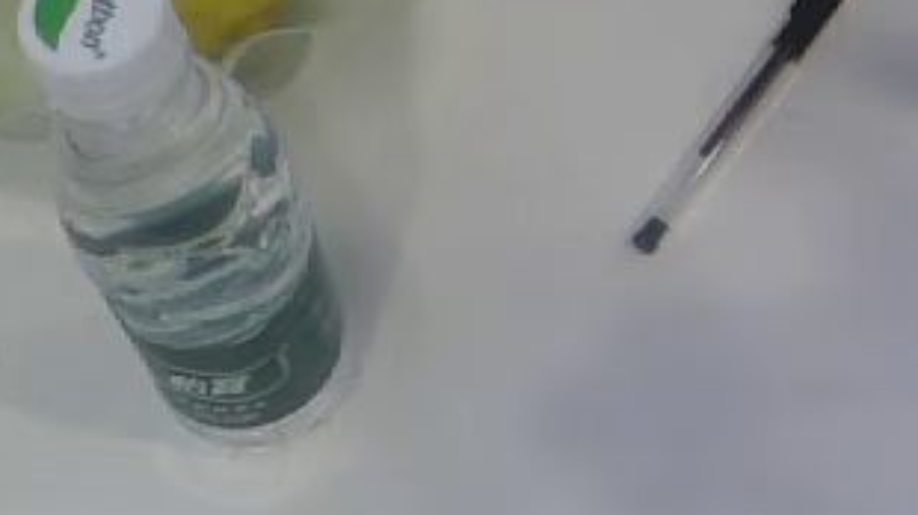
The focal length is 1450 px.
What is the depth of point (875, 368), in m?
0.428
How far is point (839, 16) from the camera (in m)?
0.478
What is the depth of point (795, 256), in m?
0.447
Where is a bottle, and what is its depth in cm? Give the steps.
Pixel: (188, 226)
Edges: (77, 248), (279, 147)
Apparent size = sqrt((279 - 77)^2 + (248 - 147)^2) = 226 px
Real size: about 5.4 cm
Depth = focal length * real size / apparent size = 1450 * 5.4 / 226 = 34.6 cm
